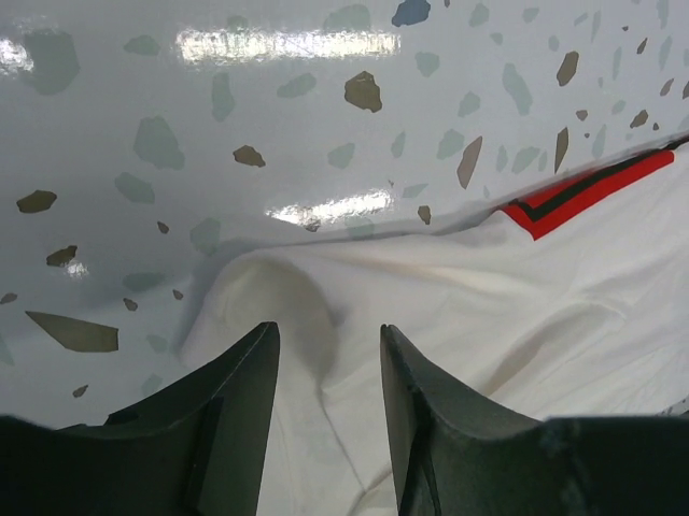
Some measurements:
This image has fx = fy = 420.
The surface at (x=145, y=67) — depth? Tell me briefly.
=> It's 5.3 inches away.
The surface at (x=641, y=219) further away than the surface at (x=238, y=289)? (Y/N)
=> Y
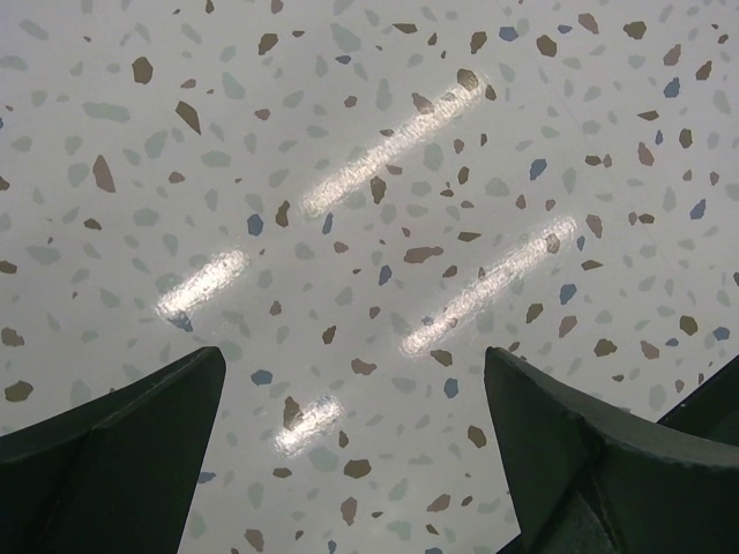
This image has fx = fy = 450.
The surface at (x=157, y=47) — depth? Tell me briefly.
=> It's 12.6 inches away.
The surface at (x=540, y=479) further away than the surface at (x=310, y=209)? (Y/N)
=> N
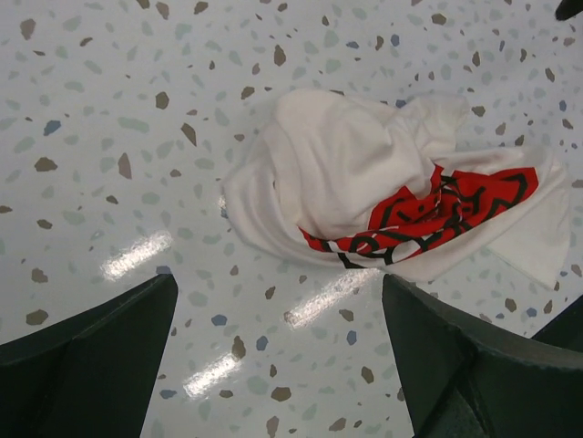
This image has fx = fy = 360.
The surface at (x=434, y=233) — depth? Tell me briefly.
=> It's 13.6 inches away.
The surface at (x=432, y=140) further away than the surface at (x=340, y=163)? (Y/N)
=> Y
